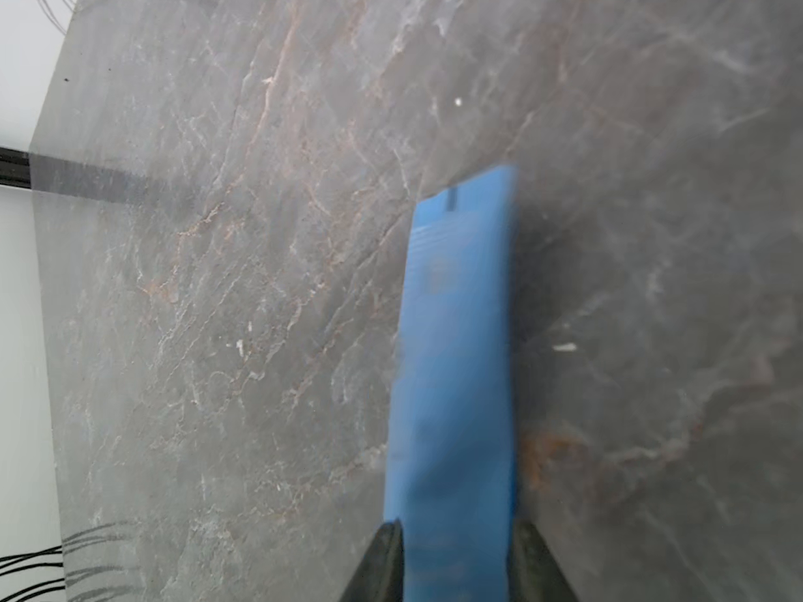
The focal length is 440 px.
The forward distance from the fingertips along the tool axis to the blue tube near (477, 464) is 14 millimeters.
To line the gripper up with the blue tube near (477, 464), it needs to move 6 millimeters to the right.
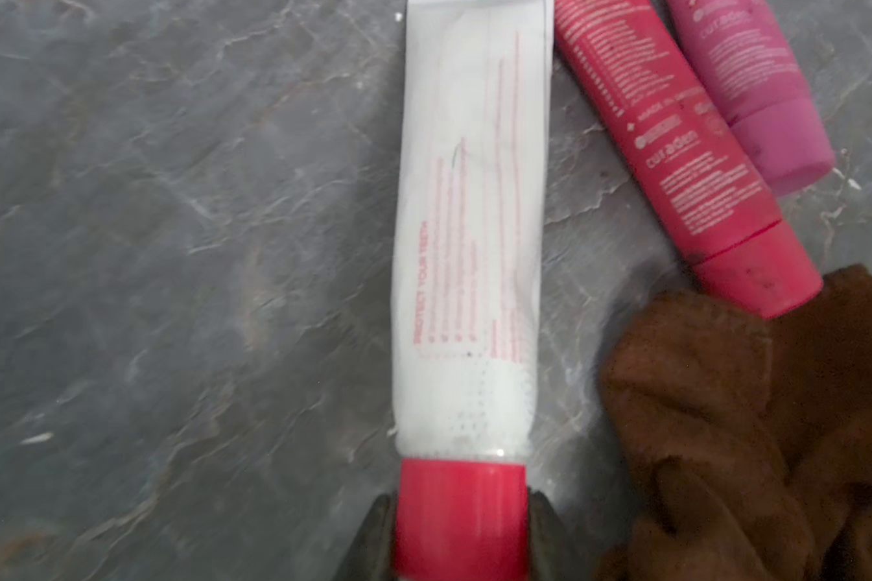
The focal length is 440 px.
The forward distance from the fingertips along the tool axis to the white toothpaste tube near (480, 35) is 79 millimeters.
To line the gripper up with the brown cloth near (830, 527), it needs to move 109 millimeters to the right.
